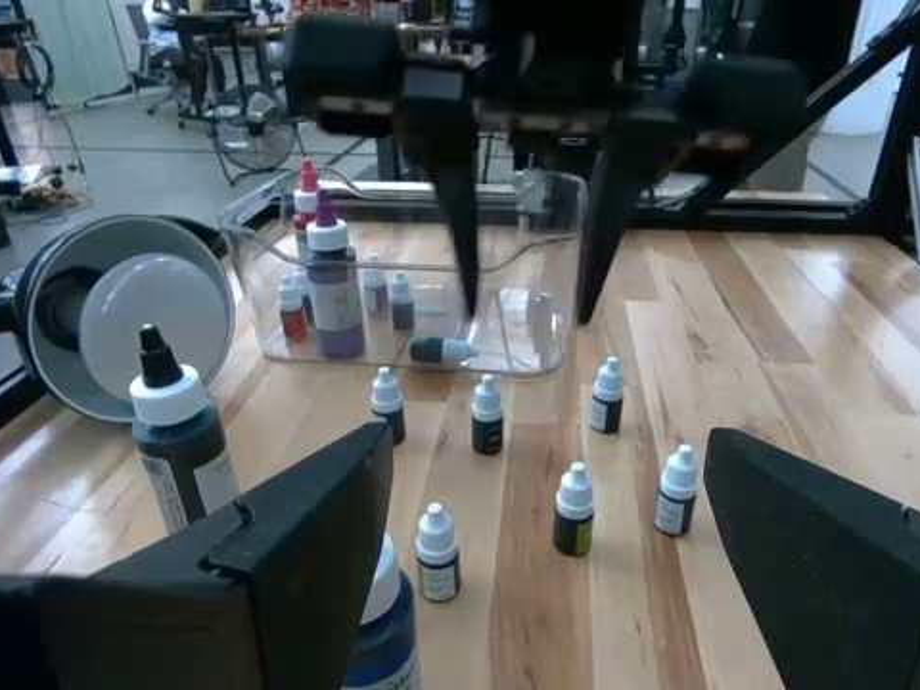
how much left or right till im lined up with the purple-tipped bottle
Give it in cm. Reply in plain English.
Probably 13.1 centimeters to the left.
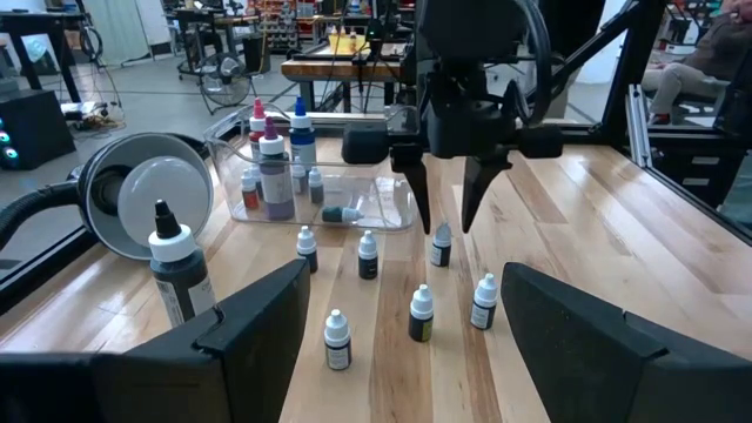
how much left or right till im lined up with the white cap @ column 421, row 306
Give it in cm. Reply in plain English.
Probably 2.1 centimeters to the right.
